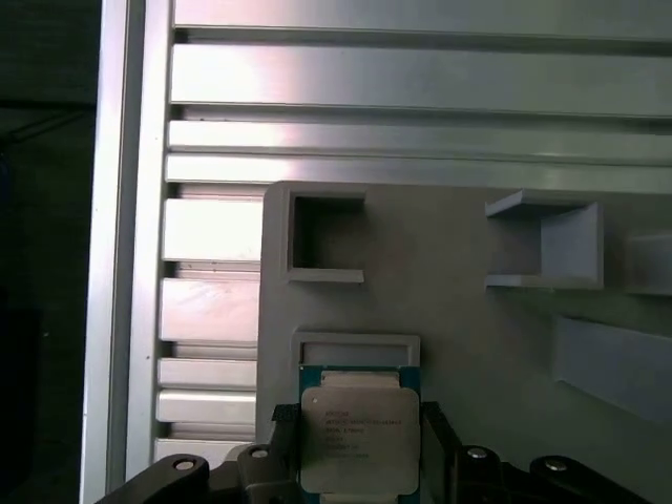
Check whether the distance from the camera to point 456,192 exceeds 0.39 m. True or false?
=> False
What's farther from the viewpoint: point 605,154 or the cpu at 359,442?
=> Point 605,154
